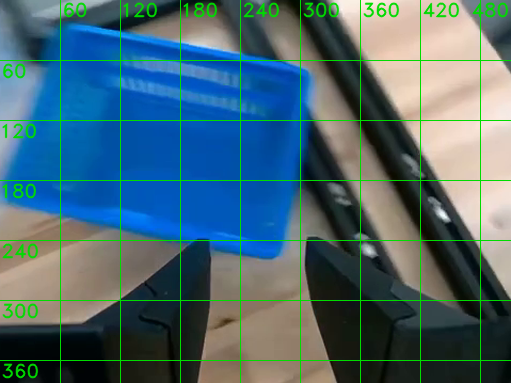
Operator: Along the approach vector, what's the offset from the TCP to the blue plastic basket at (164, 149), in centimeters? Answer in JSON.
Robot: {"value_cm": 15.5}
